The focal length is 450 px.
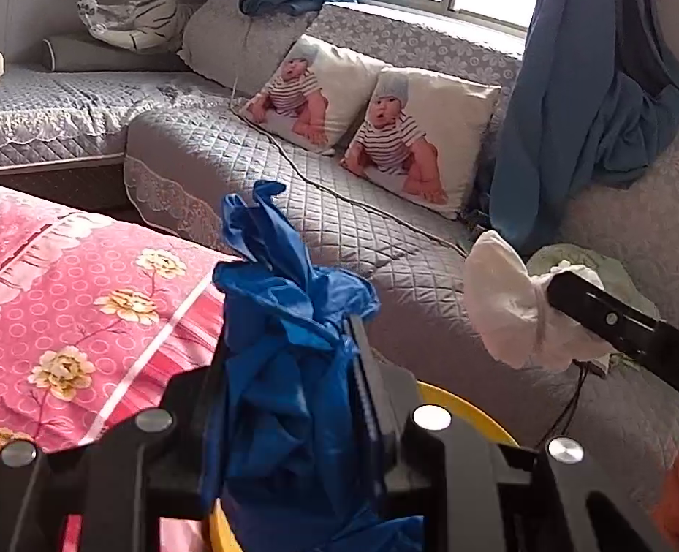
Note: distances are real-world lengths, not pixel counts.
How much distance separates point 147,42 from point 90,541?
2.295m

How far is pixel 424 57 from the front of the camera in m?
1.328

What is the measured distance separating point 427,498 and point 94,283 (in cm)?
36.8

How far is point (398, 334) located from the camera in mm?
772

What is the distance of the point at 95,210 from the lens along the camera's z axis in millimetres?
1405

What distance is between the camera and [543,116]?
3.495 feet

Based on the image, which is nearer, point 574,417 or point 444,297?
point 574,417

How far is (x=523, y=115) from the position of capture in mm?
1066

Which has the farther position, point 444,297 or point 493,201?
point 493,201

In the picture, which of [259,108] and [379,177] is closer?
[379,177]

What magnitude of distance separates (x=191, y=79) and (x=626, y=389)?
2.013 metres

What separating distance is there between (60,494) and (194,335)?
30.6 centimetres

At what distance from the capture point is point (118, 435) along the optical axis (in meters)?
0.071

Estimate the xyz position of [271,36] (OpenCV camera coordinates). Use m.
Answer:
(-0.269, -0.995, 1.675)

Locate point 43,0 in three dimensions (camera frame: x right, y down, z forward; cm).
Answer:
(-140.0, -129.6, 150.0)

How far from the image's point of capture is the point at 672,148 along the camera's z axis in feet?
2.997

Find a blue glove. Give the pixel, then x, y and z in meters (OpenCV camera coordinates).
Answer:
[289, 371], at (-0.011, 0.021, 0.095)

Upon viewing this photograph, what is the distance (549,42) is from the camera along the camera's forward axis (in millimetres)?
1040
